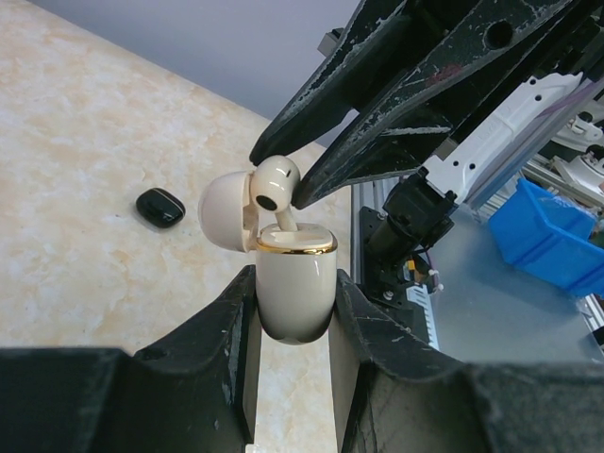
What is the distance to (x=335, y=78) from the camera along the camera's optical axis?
0.14 meters

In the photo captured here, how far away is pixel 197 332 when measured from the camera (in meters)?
0.09

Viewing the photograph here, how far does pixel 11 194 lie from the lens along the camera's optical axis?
0.41 metres

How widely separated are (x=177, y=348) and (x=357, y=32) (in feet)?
0.37

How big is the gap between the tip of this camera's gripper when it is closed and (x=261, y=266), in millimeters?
43

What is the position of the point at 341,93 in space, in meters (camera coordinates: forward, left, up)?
(0.145, -0.014, 0.047)

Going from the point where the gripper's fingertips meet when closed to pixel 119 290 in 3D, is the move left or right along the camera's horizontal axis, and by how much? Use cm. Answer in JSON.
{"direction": "left", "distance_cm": 17.7}

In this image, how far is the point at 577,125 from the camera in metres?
1.26

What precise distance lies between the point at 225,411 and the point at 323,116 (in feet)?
0.35

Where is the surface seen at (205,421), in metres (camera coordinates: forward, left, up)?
(0.057, 0.014, -0.028)

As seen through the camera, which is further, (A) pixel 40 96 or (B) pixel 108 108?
(B) pixel 108 108

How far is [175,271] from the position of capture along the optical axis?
44.2 cm

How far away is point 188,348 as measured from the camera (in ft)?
0.25

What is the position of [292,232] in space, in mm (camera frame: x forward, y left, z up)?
(112, 3, -2)

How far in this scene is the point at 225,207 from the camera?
0.411ft

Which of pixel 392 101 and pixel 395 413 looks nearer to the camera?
pixel 395 413

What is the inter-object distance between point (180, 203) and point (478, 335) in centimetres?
46.5

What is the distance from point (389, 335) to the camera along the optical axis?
0.09 metres

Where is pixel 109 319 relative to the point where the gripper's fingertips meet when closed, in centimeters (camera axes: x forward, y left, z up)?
(22.3, 17.5, -6.7)

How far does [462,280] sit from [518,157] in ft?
1.04

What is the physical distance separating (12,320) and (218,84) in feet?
1.95

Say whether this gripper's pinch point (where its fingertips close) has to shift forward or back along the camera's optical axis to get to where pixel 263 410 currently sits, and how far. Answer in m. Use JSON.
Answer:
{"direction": "forward", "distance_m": 0.233}

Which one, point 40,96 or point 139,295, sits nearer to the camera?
point 139,295

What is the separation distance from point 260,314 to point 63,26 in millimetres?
770

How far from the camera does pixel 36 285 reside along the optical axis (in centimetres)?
36.2

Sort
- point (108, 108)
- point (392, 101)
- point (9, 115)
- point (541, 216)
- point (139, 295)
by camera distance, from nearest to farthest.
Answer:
point (392, 101)
point (139, 295)
point (9, 115)
point (108, 108)
point (541, 216)

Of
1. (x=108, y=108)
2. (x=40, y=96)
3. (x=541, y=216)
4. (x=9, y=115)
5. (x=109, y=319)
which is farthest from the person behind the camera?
(x=541, y=216)
